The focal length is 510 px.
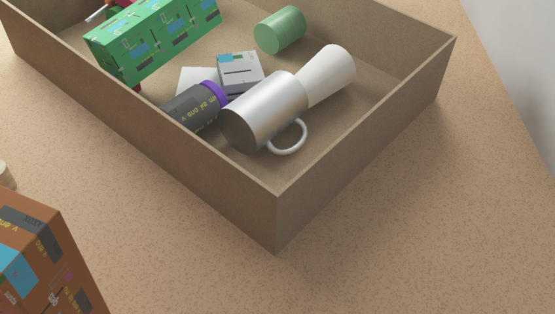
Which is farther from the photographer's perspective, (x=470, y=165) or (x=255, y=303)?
(x=470, y=165)

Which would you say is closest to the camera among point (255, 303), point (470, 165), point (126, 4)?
point (255, 303)

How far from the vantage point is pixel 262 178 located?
699 millimetres

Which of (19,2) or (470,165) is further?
(19,2)

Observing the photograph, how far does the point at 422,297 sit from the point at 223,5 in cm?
66.9

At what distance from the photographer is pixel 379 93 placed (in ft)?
2.712

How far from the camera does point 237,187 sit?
581 mm

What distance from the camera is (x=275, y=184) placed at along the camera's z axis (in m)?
0.693

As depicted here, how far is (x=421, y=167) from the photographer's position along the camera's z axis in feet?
2.379

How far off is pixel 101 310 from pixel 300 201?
0.798 ft

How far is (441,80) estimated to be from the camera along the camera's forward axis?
31.30 inches

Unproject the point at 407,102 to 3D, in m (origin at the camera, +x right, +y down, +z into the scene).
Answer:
(0.184, -0.077, 0.715)

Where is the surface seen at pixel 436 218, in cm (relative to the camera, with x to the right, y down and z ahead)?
(20.9, 8.1, 66.5)

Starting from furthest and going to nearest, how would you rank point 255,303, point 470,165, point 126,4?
point 126,4
point 470,165
point 255,303

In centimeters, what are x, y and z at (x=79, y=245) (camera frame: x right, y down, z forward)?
(-24.4, 10.9, 62.3)

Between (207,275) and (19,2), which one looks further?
(19,2)

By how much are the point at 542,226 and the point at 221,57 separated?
0.530 metres

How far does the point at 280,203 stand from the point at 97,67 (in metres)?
0.319

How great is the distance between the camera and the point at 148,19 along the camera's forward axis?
0.706m

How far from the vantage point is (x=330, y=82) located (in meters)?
0.764

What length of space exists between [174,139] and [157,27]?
19.3cm

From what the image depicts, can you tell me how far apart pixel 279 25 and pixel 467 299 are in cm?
51.6

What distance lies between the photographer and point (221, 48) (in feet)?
2.939
